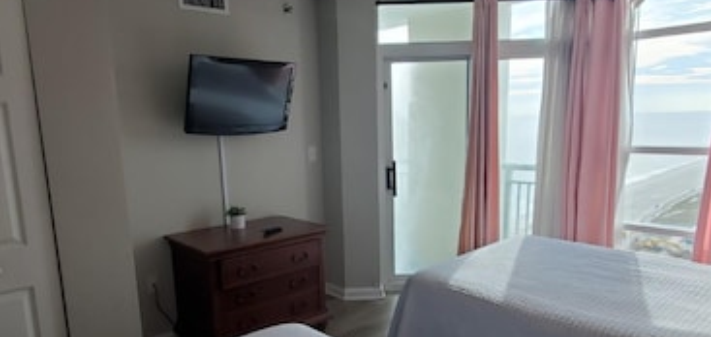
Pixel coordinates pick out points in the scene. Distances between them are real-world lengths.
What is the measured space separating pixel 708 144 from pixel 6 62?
4.02 meters

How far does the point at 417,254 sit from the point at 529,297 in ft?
6.79

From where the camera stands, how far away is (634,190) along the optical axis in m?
3.62

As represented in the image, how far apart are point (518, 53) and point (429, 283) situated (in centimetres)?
226

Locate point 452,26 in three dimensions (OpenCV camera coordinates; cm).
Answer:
(76, -110, 377)

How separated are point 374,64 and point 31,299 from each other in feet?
8.70

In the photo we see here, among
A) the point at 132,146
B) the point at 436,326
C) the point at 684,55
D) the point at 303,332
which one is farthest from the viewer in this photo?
the point at 684,55

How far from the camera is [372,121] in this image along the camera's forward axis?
3635 millimetres

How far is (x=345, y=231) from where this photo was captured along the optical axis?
12.1 ft

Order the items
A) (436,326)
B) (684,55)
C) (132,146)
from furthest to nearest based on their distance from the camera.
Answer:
(684,55) > (132,146) > (436,326)

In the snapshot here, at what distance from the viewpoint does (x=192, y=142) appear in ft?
10.1

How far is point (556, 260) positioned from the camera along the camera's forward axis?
2.54 meters

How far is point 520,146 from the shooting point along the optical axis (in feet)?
12.9

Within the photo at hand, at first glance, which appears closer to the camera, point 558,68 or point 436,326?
point 436,326

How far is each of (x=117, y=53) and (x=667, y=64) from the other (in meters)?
3.66

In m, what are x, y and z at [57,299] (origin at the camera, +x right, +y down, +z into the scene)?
(-1.29, 0.57, 1.93)

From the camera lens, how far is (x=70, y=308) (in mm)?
1956

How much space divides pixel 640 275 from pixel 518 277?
601mm

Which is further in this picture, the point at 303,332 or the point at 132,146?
the point at 132,146

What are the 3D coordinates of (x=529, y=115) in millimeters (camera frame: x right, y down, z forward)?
(1409, -417, 3854)

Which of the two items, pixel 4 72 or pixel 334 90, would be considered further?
pixel 334 90

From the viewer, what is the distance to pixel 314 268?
3.06 meters

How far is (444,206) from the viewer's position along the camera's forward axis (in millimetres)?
4032
